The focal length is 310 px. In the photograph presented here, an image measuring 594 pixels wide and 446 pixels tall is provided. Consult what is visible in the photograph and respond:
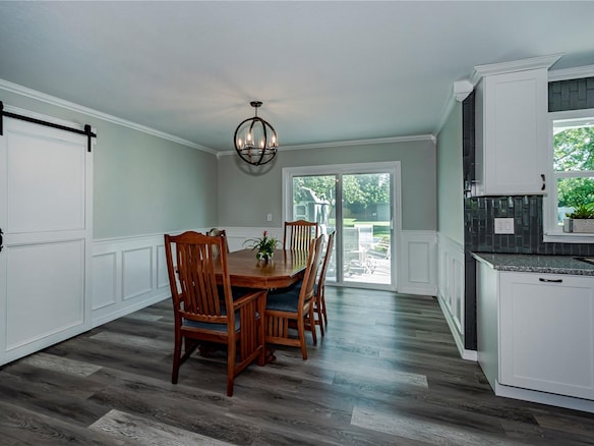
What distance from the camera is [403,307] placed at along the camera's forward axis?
13.2 feet

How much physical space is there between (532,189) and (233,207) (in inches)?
172

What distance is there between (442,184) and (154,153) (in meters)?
3.77

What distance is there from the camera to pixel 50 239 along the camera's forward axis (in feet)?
9.47

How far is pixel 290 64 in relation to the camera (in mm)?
2332

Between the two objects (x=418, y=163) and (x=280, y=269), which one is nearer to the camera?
(x=280, y=269)

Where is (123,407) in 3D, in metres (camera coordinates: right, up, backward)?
(-1.10, -1.17, -1.99)

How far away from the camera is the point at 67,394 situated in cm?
214

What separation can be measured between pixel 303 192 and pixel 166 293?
262 cm

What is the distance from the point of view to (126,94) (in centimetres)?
289

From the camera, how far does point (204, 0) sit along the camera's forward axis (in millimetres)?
1622

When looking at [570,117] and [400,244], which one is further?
[400,244]

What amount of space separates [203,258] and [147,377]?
1096 millimetres

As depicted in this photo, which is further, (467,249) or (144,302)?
(144,302)

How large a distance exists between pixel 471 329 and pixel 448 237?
116 cm

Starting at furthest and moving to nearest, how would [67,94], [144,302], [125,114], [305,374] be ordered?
[144,302] → [125,114] → [67,94] → [305,374]

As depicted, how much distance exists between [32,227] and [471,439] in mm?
3614

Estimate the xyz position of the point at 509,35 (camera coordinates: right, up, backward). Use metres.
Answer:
(1.32, 1.17, -1.97)

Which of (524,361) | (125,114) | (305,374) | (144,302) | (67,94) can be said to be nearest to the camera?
(524,361)

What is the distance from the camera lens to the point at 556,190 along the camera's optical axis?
8.09 feet

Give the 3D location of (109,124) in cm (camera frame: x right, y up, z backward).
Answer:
(-214, 112, -356)

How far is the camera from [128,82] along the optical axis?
265 cm

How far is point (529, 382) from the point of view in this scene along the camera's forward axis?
6.56ft
